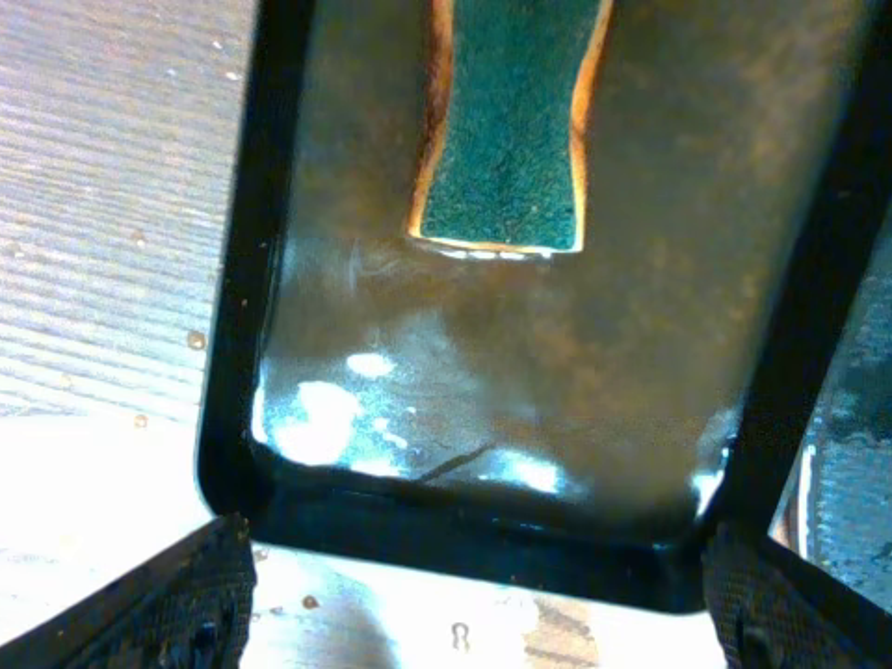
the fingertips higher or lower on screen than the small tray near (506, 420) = lower
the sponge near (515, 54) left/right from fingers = 1.0 centimeters right
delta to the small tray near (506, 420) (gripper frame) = 1.0 centimeters right, 5.5 centimeters down and 11.7 centimeters forward
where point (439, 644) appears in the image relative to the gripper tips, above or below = below
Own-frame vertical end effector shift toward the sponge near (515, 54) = up
